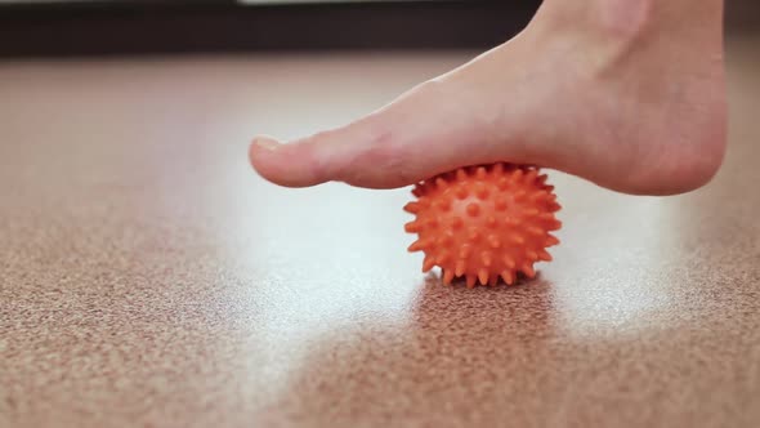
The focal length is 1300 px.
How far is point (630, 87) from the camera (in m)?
0.65
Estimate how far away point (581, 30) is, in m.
0.66
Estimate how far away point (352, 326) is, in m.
0.62
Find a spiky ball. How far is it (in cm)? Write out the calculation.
Pixel: (484, 222)
Edges: (406, 230), (554, 215)
Size in the image = √((554 − 406)² + (230 − 215)²) = 149 px
Physical size ≈ 7.4 cm
Distance from the camera = focal length × physical size ÷ size in the image = 1300 × 7.4 ÷ 149 = 64.6 cm
